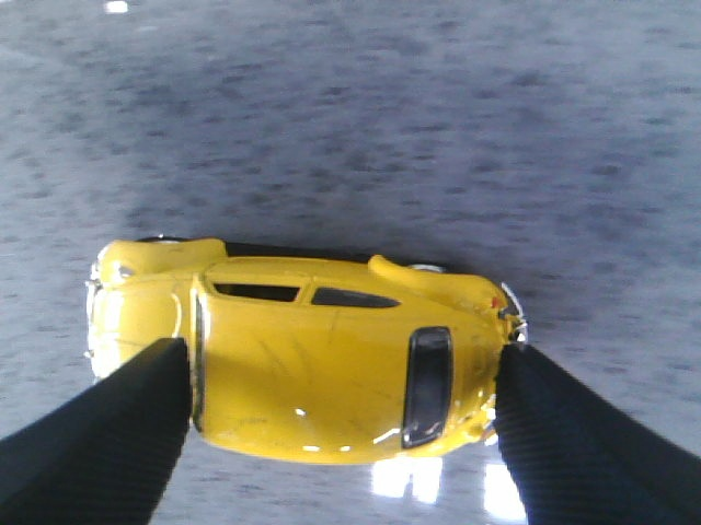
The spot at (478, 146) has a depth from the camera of 13.2 centimetres.
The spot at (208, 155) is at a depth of 14.5 centimetres.
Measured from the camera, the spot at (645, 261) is 12.9 centimetres away.
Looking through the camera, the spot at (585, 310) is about 13.4 centimetres away.
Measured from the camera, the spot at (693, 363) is 13.1 centimetres away.
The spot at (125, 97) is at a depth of 14.7 centimetres.
